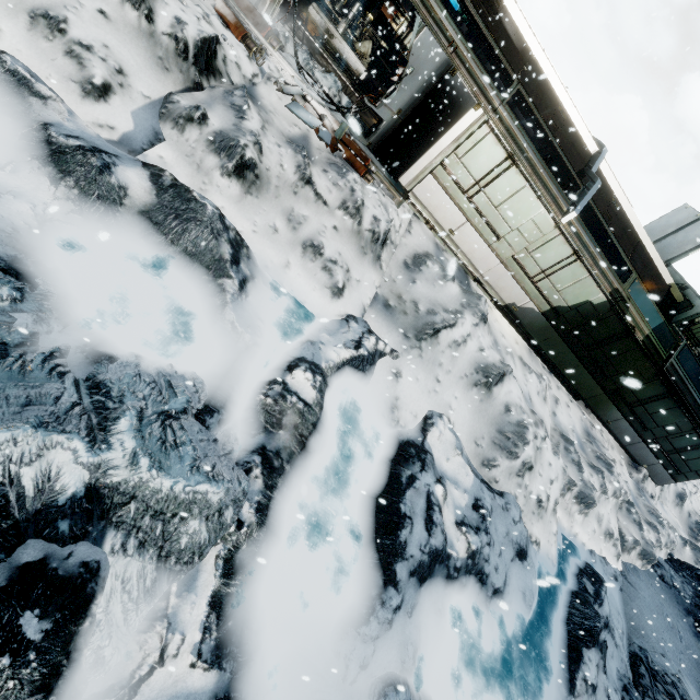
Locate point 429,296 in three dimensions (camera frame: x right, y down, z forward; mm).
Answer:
(2076, -1389, 9164)

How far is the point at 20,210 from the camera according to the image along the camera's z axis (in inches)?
161

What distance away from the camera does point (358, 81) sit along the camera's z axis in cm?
1401

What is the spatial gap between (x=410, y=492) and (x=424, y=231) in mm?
7857

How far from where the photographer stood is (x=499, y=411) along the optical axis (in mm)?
9297

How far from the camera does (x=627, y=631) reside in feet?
33.2

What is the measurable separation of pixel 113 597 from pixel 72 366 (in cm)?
228

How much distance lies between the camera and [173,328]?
4.99 metres

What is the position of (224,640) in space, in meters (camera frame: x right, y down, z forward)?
(-1.27, 2.95, 3.55)

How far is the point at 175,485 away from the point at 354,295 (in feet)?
17.4

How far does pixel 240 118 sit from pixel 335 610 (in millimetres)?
8238

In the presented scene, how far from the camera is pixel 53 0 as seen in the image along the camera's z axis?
5.09 m

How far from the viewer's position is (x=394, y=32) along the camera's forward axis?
1447 cm

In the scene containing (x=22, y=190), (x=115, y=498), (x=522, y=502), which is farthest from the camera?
(x=522, y=502)

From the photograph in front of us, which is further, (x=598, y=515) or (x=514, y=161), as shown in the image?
(x=598, y=515)

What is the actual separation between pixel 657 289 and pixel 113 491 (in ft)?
56.5

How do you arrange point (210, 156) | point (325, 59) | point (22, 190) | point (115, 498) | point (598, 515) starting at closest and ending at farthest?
point (115, 498) → point (22, 190) → point (210, 156) → point (598, 515) → point (325, 59)

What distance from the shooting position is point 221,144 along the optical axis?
20.2 feet

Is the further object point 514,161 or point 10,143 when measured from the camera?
point 514,161

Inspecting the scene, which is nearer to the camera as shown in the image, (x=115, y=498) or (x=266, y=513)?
(x=115, y=498)

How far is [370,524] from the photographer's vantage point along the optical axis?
18.1 feet

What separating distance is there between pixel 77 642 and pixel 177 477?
1.39m

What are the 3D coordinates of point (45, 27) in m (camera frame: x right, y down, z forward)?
(-4.33, -4.58, 4.98)
